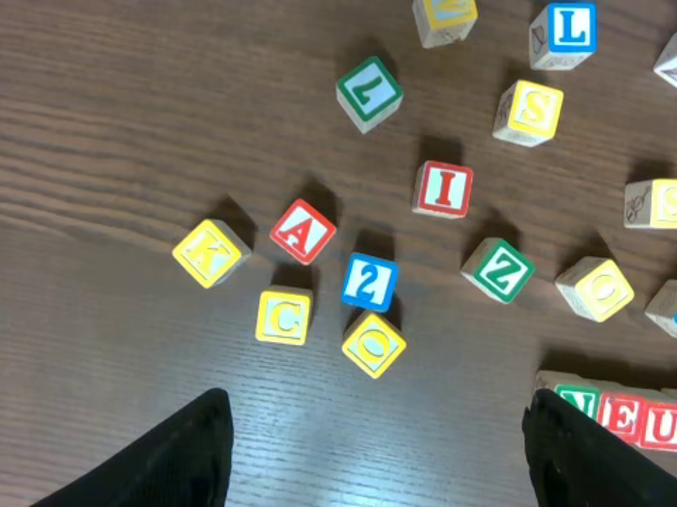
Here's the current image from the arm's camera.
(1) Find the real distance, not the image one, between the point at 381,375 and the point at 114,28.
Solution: 11.2 inches
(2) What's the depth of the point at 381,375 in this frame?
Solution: 12.1 inches
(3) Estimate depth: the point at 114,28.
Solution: 11.9 inches
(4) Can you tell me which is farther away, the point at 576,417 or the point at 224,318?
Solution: the point at 224,318
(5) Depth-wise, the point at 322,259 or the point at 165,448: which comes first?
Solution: the point at 165,448
